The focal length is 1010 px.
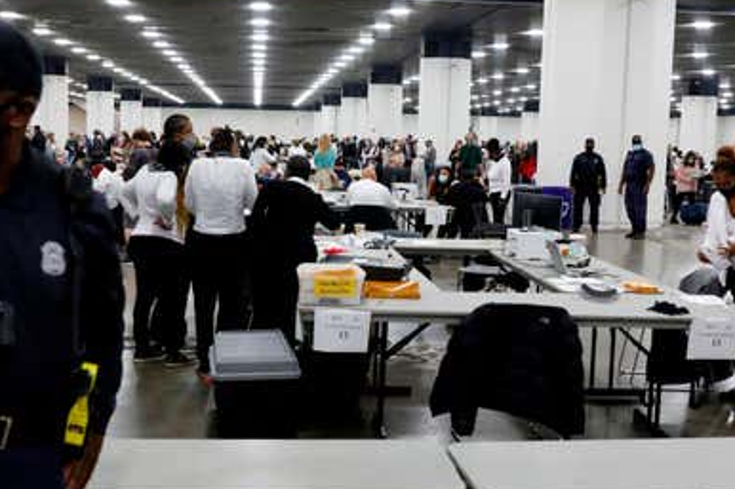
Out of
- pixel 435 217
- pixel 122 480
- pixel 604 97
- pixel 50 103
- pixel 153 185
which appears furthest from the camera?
pixel 50 103

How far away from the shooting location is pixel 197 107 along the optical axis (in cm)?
5760

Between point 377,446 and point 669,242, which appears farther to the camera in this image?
point 669,242

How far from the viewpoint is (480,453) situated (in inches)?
104

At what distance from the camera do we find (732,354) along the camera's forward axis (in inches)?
184

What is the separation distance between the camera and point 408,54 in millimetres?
27794

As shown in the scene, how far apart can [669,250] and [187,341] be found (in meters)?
8.35

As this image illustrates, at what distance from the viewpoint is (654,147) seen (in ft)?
48.8

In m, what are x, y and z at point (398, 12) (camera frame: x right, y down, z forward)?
(0.63, -4.64, 20.44)

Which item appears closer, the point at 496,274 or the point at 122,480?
the point at 122,480

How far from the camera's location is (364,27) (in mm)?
22843

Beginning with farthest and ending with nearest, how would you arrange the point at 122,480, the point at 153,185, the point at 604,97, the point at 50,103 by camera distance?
the point at 50,103
the point at 604,97
the point at 153,185
the point at 122,480

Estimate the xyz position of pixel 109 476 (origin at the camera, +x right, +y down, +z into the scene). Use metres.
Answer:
(-0.64, 0.58, 2.47)

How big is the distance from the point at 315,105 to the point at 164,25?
102 ft

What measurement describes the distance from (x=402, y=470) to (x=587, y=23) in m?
12.6

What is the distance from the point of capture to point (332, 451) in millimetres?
2690

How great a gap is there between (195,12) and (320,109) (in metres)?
32.8

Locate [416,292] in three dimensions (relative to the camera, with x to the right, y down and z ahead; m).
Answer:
(0.25, 0.25, 5.18)

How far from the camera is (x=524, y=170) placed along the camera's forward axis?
21061 mm

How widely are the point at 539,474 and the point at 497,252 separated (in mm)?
5093

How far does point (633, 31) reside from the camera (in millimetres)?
14350

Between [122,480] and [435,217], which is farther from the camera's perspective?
[435,217]

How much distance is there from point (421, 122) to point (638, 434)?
57.9ft
